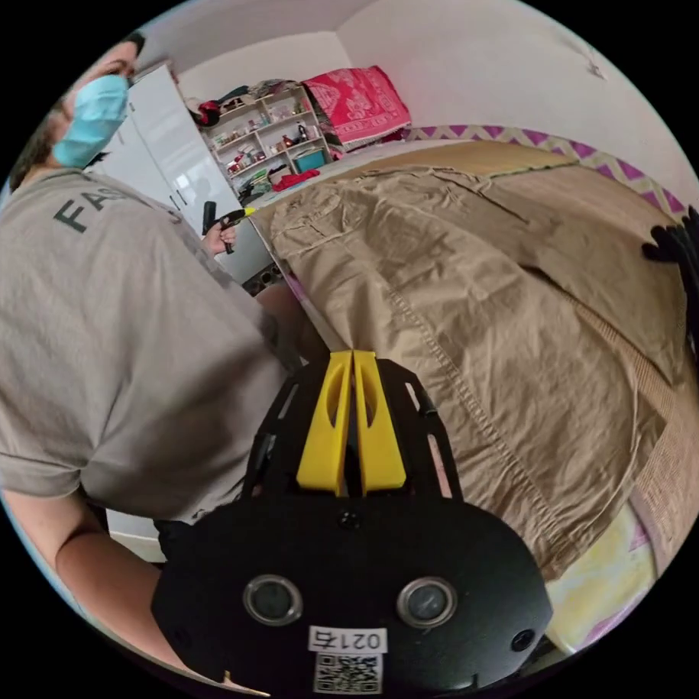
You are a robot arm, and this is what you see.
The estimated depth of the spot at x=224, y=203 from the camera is 188.0 centimeters.
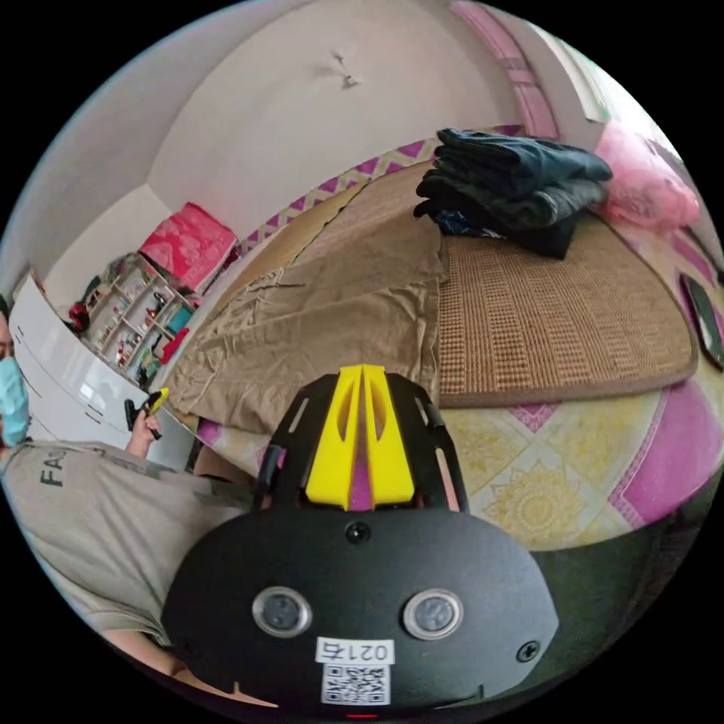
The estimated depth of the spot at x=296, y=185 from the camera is 176.3 centimeters.
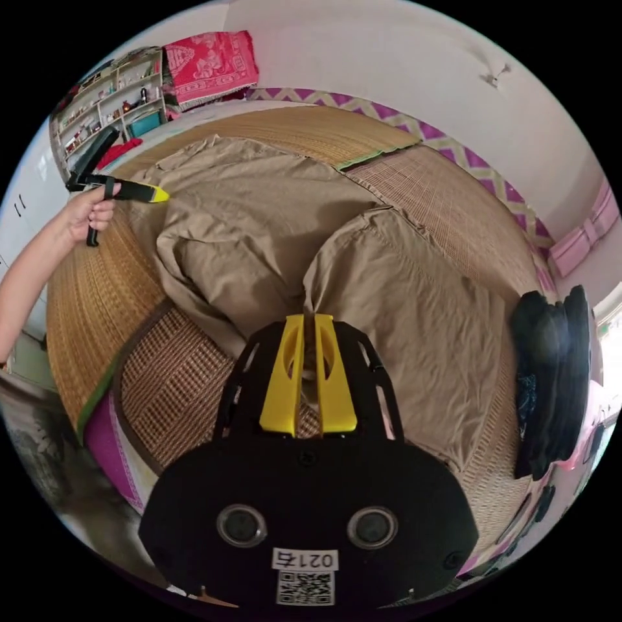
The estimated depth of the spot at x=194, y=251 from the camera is 21.4 centimeters.
